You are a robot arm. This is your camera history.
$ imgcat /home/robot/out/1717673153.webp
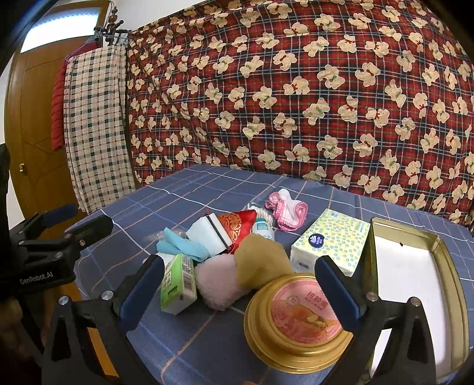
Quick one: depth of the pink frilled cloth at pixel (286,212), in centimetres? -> Measured from the camera, the pink frilled cloth at pixel (286,212) is 32.6 centimetres away.
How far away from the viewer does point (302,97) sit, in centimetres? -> The distance from the camera to point (302,97) is 41.8 centimetres.
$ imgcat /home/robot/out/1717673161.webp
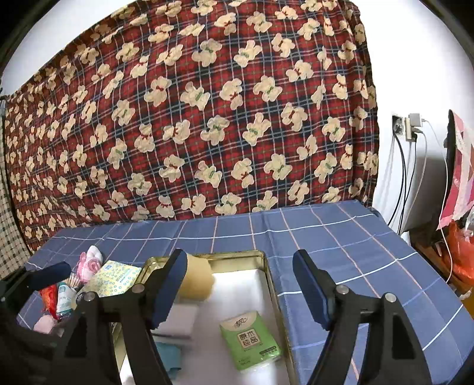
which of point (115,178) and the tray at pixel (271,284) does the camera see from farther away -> Between point (115,178) and the tray at pixel (271,284), the greater distance from the camera belongs to point (115,178).
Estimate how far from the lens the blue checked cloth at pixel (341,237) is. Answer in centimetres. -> The range from the camera to the blue checked cloth at pixel (341,237) is 35.2 centimetres.
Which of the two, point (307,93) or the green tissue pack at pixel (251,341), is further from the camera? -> Of the two, point (307,93) and the green tissue pack at pixel (251,341), the farther is point (307,93).
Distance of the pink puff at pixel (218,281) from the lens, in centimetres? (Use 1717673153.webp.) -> The camera sees the pink puff at pixel (218,281) at a depth of 20.1 centimetres.
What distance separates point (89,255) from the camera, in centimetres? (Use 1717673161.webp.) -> The camera sees point (89,255) at a depth of 28.9 centimetres.
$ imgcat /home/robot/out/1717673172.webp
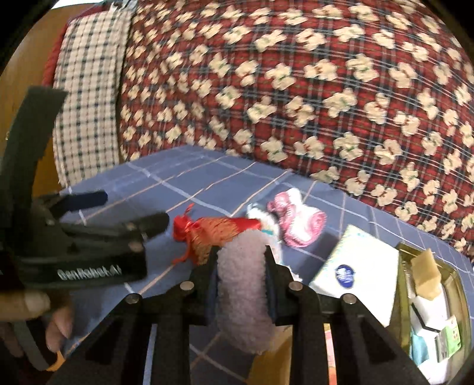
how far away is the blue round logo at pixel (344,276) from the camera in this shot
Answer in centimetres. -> In this image, the depth of the blue round logo at pixel (344,276) is roughly 14.0 centimetres.
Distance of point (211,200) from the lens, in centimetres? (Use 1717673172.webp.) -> Point (211,200) is at a depth of 32.2 centimetres.
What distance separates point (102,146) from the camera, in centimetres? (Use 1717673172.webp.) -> From where the picture was taken, point (102,146) is about 70.1 centimetres away.
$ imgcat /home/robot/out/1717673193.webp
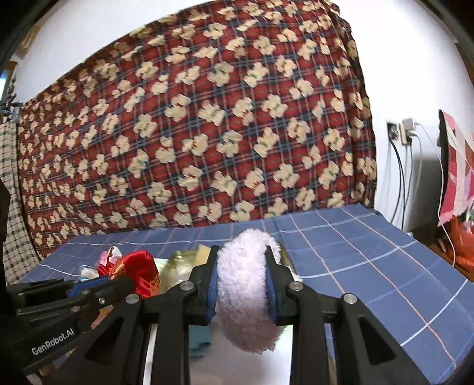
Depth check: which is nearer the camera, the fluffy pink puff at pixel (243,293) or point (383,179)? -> Of the two, the fluffy pink puff at pixel (243,293) and point (383,179), the one nearest the camera is the fluffy pink puff at pixel (243,293).
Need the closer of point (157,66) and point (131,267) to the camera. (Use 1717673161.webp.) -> The nearer to the camera, of point (157,66) and point (131,267), is point (131,267).
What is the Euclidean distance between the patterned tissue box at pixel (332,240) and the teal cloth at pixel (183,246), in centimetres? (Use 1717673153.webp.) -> Taking depth into account, the patterned tissue box at pixel (332,240) and the teal cloth at pixel (183,246) are 19.9 centimetres apart.
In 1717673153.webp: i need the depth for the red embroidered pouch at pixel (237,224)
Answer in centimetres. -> The red embroidered pouch at pixel (237,224) appears at a camera distance of 27.1 centimetres.
